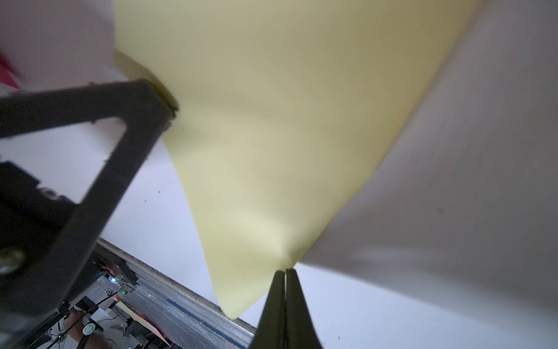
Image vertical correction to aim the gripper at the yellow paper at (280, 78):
up
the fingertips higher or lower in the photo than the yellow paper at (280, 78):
lower
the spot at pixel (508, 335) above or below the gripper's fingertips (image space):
below
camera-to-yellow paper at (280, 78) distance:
5.0 centimetres
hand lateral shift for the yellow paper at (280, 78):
0.1 centimetres to the left
